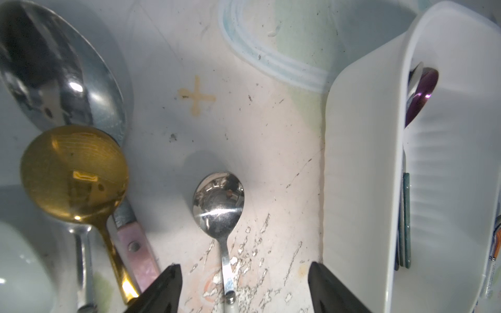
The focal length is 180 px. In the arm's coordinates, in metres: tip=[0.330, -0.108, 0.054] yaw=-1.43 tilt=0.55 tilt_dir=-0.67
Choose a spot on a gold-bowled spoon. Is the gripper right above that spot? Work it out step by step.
Gold-bowled spoon: at (73, 164)
Going straight down, the gripper lands at: (228, 235)
Error right in the picture ≈ -0.078 m
Error up in the picture ≈ 0.051 m
Picture right, in the arm's axes = (cos(yaw), sin(yaw)) = (cos(-1.43), sin(-1.43)) = (0.140, -0.990)
Picture up, in the arm's axes = (-sin(yaw), cos(yaw)) = (0.990, 0.140)
Move = error right × picture right + error up × picture up = -0.078 × (0.140, -0.990) + 0.051 × (0.990, 0.140) = (0.040, 0.084) m
New position = tip + move = (0.330, -0.108) + (0.040, 0.084) = (0.370, -0.024) m
Distance to move = √(0.040² + 0.084²) = 0.093 m
Lined up (within 0.02 m)? 0.093 ≥ 0.02, so no
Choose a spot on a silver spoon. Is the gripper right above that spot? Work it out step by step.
Silver spoon: at (218, 197)
Going straight down, the gripper lands at: (228, 235)
Error right in the picture ≈ -0.010 m
Error up in the picture ≈ 0.031 m
Picture right, in the arm's axes = (cos(yaw), sin(yaw)) = (cos(-1.43), sin(-1.43)) = (0.140, -0.990)
Picture up, in the arm's axes = (-sin(yaw), cos(yaw)) = (0.990, 0.140)
Move = error right × picture right + error up × picture up = -0.010 × (0.140, -0.990) + 0.031 × (0.990, 0.140) = (0.029, 0.014) m
New position = tip + move = (0.330, -0.108) + (0.029, 0.014) = (0.359, -0.094) m
Distance to move = √(0.029² + 0.014²) = 0.032 m
Lined up (within 0.02 m)? 0.032 ≥ 0.02, so no
